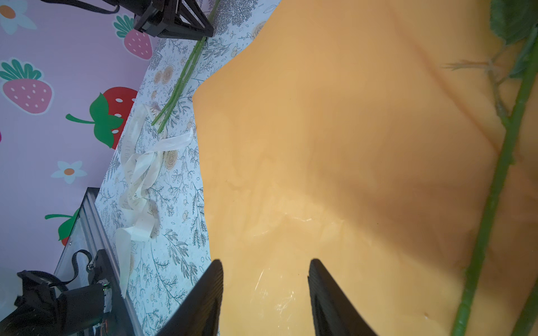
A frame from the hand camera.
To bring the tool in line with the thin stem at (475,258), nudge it right.
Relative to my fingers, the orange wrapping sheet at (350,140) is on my right.
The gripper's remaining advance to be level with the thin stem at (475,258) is 2 cm.
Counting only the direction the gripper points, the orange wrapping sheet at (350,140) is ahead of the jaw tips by 10 cm.
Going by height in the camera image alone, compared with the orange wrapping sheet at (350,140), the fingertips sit lower.
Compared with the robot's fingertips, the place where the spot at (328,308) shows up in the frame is lower.
